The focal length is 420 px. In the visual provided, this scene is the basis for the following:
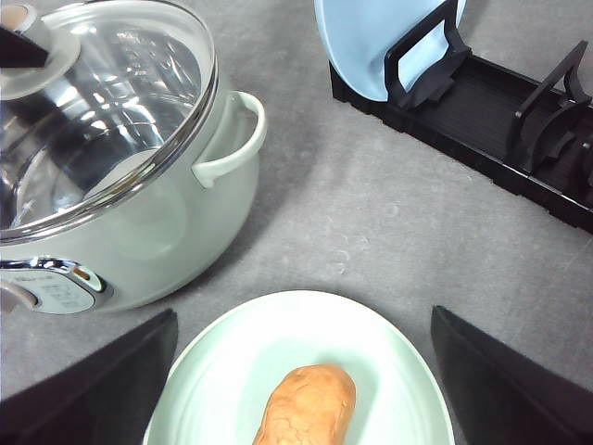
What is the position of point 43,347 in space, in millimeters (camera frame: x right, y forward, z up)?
(-221, 356, -106)

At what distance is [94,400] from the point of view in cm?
8.2

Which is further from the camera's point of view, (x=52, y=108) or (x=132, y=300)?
(x=52, y=108)

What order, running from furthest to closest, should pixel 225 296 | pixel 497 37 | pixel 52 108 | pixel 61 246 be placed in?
pixel 497 37
pixel 52 108
pixel 225 296
pixel 61 246

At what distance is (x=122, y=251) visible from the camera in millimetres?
276

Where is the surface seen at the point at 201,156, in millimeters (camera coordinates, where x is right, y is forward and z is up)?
(-69, 279, 43)

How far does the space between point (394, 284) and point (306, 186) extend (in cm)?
12.8

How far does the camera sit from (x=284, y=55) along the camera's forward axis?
51.4 cm

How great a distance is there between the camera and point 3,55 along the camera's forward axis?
253 mm

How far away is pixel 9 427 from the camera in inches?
2.66

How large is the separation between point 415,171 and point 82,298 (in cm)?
29.6

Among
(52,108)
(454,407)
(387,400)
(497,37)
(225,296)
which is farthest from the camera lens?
(497,37)

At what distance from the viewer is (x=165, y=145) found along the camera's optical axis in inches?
10.33

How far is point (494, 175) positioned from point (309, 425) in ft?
0.859

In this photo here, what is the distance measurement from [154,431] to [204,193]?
0.165 m

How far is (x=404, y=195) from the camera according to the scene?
0.385m

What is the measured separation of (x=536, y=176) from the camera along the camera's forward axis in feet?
1.155

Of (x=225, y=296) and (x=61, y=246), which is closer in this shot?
(x=61, y=246)

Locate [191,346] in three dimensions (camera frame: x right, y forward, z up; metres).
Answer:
(-0.083, 0.309, -0.092)

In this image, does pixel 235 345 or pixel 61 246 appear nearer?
pixel 61 246

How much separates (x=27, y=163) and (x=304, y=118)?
0.273m

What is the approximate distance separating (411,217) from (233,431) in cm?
22.2

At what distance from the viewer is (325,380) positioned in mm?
257
